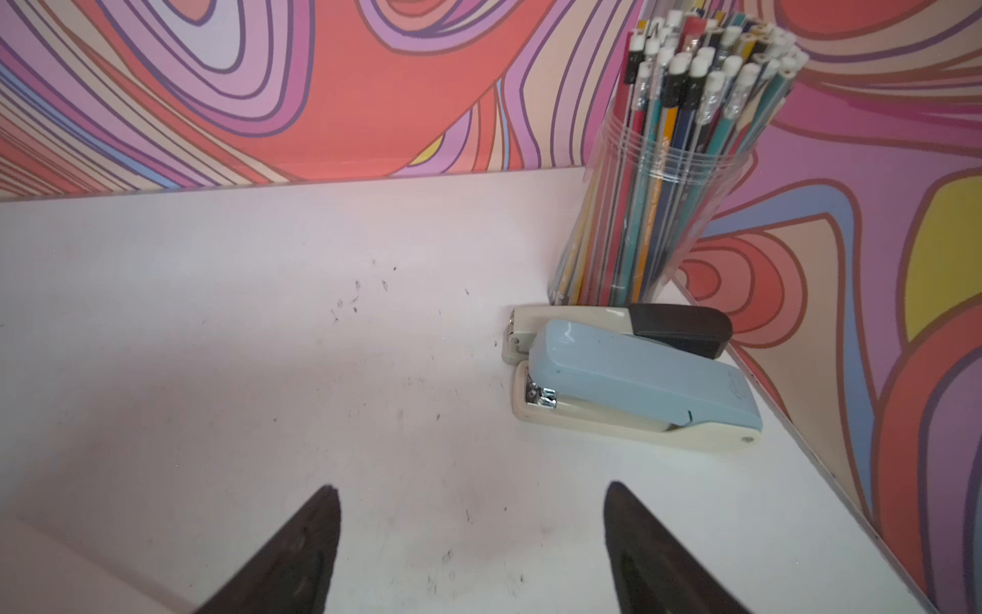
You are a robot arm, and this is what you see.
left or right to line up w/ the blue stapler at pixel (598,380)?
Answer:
right
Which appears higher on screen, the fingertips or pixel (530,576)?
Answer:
the fingertips
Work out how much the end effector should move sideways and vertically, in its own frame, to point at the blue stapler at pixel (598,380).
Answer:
72 mm to the right and 39 mm down
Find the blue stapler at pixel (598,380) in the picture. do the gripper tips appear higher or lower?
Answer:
lower
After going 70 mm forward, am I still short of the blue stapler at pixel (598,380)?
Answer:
yep
